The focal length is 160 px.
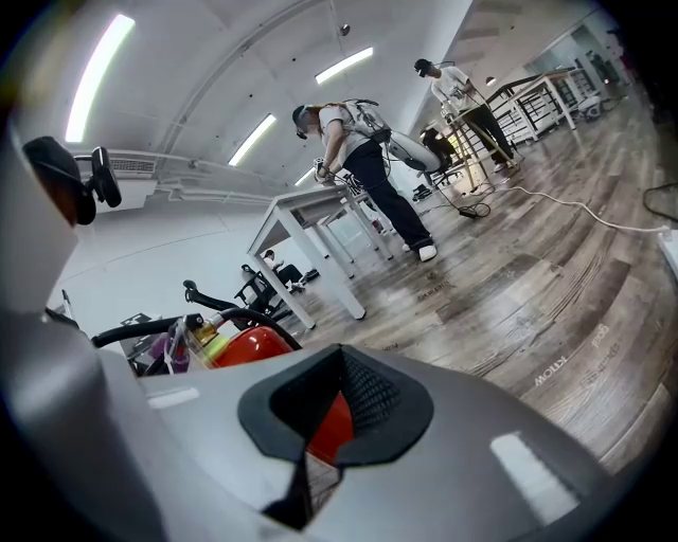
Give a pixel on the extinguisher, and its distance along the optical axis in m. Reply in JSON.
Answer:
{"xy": [248, 344], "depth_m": 0.124}

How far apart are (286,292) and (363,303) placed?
55.7 centimetres

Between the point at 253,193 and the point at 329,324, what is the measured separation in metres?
4.639

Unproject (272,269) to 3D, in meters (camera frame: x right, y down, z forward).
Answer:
(-1.357, 0.018, 2.949)

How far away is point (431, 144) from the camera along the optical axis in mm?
2432

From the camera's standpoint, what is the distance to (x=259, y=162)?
373.0 cm

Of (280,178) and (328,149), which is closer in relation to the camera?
(328,149)

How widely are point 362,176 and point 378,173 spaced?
105 mm

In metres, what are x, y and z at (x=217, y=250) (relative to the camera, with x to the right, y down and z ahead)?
(-2.433, -0.353, 2.643)

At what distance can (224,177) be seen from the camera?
3.086 meters

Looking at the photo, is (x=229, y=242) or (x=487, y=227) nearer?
(x=487, y=227)

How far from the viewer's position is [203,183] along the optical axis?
2.615 meters

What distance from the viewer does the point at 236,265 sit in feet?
9.451

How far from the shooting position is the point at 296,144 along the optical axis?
4055 mm

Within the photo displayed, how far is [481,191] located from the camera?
1146 mm

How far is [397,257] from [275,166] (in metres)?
5.178

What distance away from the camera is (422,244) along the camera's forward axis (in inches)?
37.46

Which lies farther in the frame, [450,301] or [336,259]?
[336,259]
